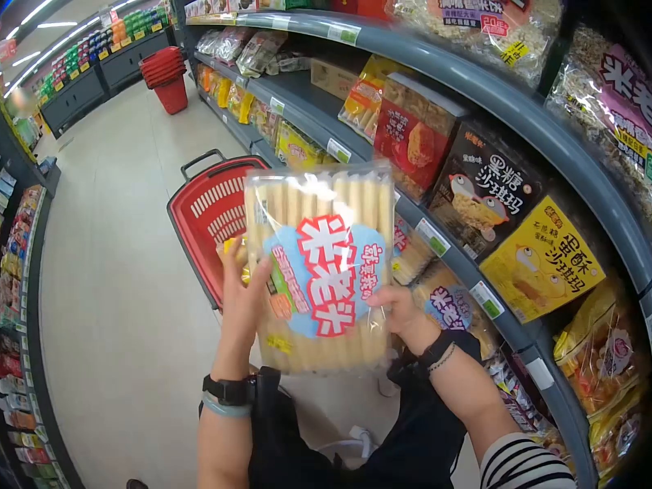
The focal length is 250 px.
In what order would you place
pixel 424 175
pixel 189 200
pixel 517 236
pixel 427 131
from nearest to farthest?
pixel 517 236
pixel 427 131
pixel 424 175
pixel 189 200

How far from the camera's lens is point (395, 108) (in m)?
0.383

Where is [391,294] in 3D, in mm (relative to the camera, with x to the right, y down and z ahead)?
(84, 63, 306)

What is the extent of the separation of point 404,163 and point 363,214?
0.210m

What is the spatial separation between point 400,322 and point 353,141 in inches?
16.58

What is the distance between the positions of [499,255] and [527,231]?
0.244ft

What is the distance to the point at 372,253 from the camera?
0.966 feet

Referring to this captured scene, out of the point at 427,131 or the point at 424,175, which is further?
the point at 424,175

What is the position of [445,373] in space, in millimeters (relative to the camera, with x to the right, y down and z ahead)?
(177, 187, 301)

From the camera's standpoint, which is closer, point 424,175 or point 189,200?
point 424,175

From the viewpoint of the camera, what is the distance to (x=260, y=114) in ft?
3.123

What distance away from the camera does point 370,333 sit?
32.3 centimetres

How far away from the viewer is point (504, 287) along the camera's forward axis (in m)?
0.353

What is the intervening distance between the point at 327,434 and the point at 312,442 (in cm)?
6.7

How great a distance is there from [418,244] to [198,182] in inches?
25.36

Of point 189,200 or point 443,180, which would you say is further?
point 189,200

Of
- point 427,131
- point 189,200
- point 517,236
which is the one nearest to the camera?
point 517,236

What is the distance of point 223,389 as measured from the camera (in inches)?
10.02

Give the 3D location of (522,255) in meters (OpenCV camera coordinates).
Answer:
(0.298, 0.016, 0.294)

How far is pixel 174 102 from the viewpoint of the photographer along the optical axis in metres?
1.225

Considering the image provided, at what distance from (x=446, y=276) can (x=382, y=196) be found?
0.382 m

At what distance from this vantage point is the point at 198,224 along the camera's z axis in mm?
732

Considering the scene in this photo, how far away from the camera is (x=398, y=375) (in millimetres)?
331
